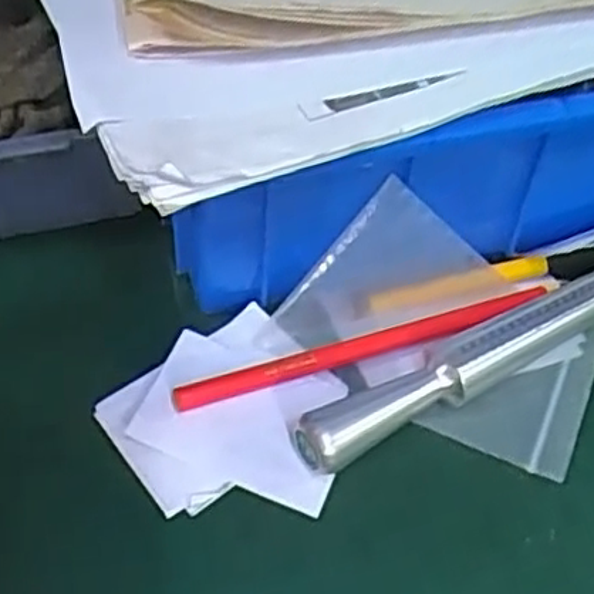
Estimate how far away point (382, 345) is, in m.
0.328
